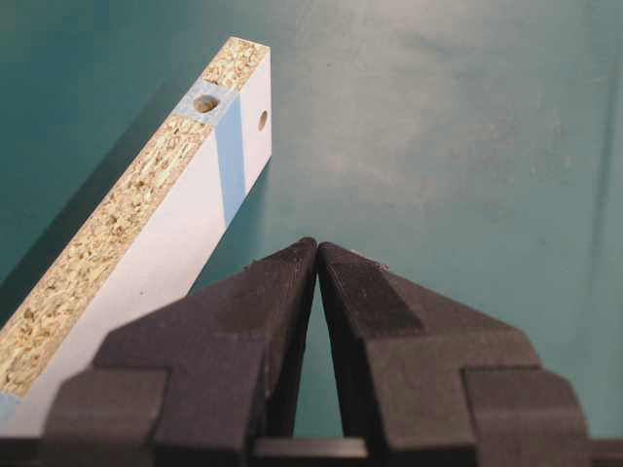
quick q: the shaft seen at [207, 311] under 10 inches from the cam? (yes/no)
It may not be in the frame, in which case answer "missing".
missing

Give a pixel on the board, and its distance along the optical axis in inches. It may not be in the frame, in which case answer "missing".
[164, 234], 6.6 inches

